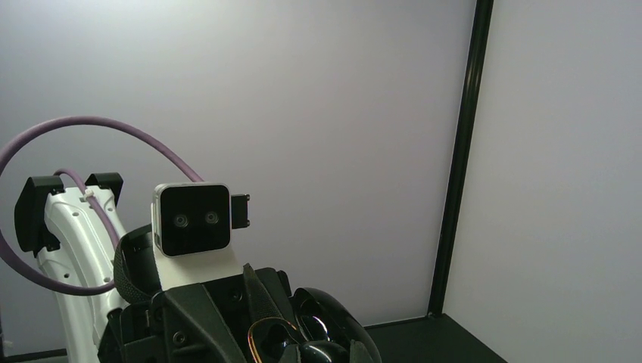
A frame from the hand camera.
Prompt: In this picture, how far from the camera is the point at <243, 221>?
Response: It's roughly 0.220 m from the lens.

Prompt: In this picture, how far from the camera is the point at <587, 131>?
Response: It's roughly 0.598 m from the lens.

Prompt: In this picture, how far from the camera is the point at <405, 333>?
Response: It's roughly 0.809 m from the lens.

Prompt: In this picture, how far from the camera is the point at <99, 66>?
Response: It's roughly 0.585 m from the lens.

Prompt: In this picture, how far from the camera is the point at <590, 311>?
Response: It's roughly 0.589 m from the lens.

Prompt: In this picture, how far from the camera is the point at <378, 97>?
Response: It's roughly 0.775 m from the lens.

